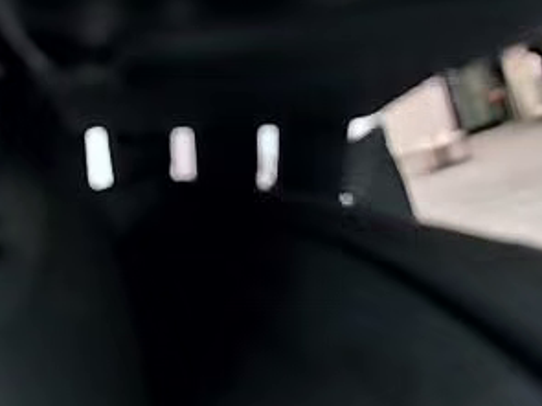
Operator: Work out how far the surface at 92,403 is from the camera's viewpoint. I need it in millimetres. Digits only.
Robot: 77
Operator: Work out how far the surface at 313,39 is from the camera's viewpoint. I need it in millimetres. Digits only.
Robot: 66
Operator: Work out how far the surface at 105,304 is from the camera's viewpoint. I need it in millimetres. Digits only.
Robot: 78
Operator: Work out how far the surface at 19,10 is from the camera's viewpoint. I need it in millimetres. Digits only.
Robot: 61
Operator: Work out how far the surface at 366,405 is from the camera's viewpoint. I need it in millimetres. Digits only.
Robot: 91
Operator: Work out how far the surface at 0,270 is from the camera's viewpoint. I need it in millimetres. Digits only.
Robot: 64
